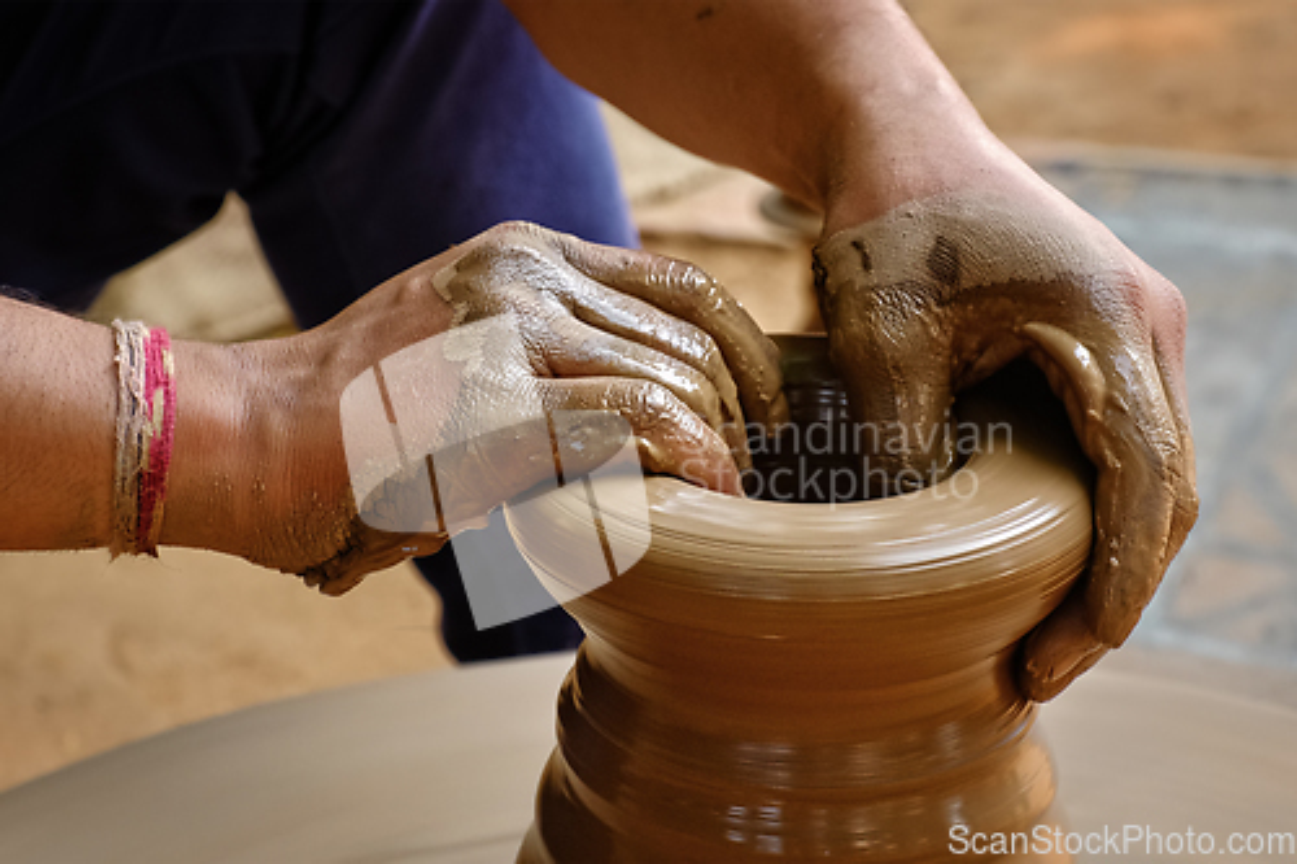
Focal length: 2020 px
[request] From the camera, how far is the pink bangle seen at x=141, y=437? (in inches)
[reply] 22.7 inches.
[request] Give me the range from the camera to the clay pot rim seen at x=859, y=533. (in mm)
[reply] 520 millimeters.
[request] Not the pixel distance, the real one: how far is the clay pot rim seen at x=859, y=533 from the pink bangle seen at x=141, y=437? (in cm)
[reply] 20.8 centimeters.
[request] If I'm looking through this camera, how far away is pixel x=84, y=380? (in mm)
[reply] 577 millimeters.
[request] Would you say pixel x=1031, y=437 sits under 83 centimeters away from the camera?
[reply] Yes.
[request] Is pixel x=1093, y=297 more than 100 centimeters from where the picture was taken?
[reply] No.
